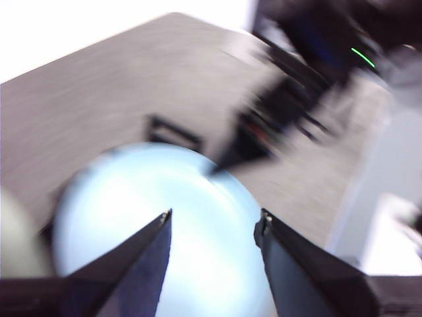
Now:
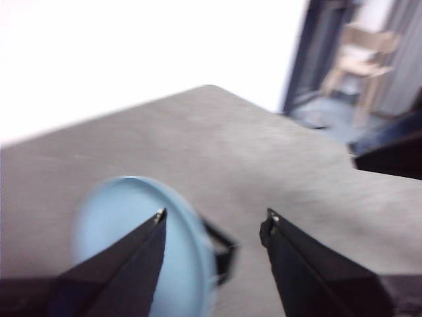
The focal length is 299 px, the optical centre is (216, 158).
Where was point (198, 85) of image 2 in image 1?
[161, 13]
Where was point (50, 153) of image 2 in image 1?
[33, 90]
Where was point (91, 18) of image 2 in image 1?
out of view
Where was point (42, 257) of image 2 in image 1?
[52, 170]
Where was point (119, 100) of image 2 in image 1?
[86, 35]
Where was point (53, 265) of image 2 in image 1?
[62, 175]
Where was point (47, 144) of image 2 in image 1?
[29, 83]
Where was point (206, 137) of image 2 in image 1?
[176, 62]
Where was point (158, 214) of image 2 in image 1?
on the gripper
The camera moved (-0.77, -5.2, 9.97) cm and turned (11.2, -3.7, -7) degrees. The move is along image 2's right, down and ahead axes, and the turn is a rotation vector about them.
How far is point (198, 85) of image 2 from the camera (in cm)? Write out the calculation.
Same point in image 1: (161, 13)
Lens distortion: small
Corrected for the turn = (161, 13) rotated by (-11.2, 3.7, 7) degrees = (197, 77)
Parallax in y = 77 - 85 = -8 px, too small to triangulate
Estimated depth ~ 103.0 cm
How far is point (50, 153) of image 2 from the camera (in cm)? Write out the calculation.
Same point in image 1: (33, 90)
Lens distortion: small
Corrected for the turn = (33, 90) rotated by (-11.2, 3.7, 7) degrees = (69, 132)
Parallax in y = 132 - 153 = -21 px
Pixels from centre = 132 - 158 = -26 px
Depth = (focal length * move down - pixels from centre * move ahead) / parallax = (299 * (-5.2) - (-26) * 9.97) / (-21) = (-1554.8 - (-259.22)) / (-21) = -1295.58 / (-21) = 61.7 cm
